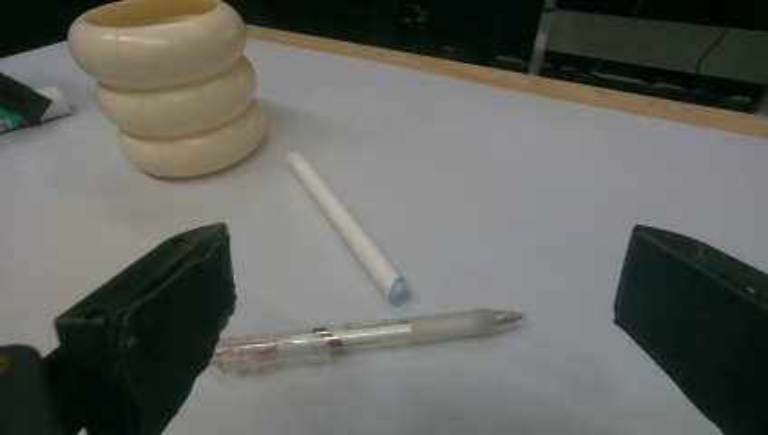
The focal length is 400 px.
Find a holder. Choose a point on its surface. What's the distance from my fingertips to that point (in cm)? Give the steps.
Where the fingertips would meet: at (414, 240), depth ≈ 11.2 cm
Holder: at (167, 86), depth ≈ 23.1 cm
Ahead = object depth - fingertip depth = 23.1 - 11.2 = 11.9 cm
Right of the fingertips ≈ -13.6 cm
Down from the fingertips ≈ -8.4 cm
Total distance = √(ahead² + right² + down²) = √(11.9² + (-13.6)² + (-8.4)²) = 19.9 cm
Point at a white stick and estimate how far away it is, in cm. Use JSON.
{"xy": [350, 223], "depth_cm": 22.4}
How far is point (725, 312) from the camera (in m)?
0.06
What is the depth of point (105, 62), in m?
0.22
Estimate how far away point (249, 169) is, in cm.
28.5
